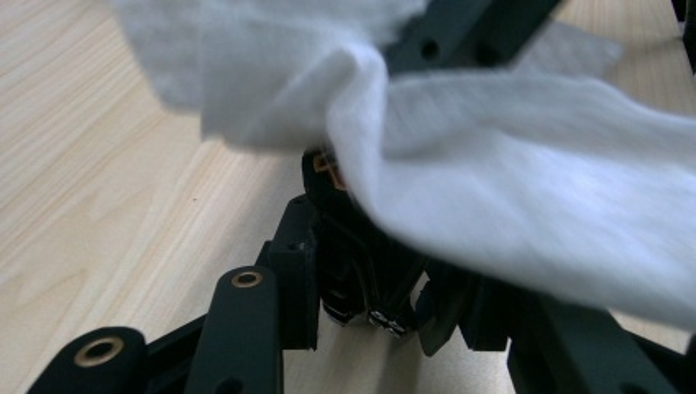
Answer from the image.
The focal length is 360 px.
What's the straight distance from the wipe @ <526, 164> over to the point at <596, 122>? 19 mm.
What's the straight distance from the point at <355, 233> over to the point at <189, 130>? 129 mm.
What's the straight distance from the point at <187, 164> over to the point at <603, 248>? 160 mm.
